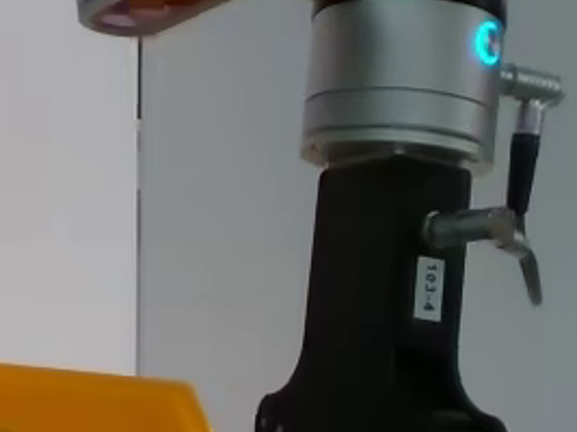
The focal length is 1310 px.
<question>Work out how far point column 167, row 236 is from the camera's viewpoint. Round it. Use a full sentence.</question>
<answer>Point column 167, row 236 lies at roughly 100 cm from the camera.</answer>
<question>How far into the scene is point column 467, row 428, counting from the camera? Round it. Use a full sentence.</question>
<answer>The range from the camera to point column 467, row 428 is 39 cm.</answer>
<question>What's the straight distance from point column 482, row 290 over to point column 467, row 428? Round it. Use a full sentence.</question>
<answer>Taking depth into account, point column 482, row 290 and point column 467, row 428 are 54 cm apart.</answer>
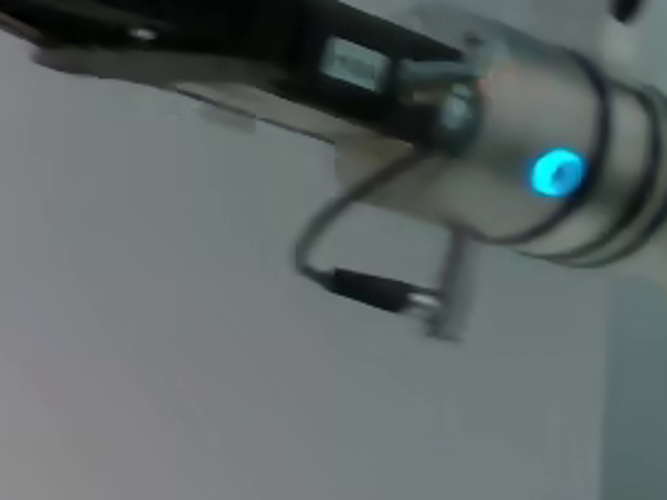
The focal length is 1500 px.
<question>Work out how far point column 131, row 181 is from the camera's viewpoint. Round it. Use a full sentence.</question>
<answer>Point column 131, row 181 lies at roughly 81 cm from the camera.</answer>
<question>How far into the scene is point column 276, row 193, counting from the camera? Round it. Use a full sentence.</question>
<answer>The range from the camera to point column 276, row 193 is 80 cm.</answer>
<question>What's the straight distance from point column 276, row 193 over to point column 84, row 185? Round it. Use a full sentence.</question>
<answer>Taking depth into account, point column 276, row 193 and point column 84, row 185 are 11 cm apart.</answer>
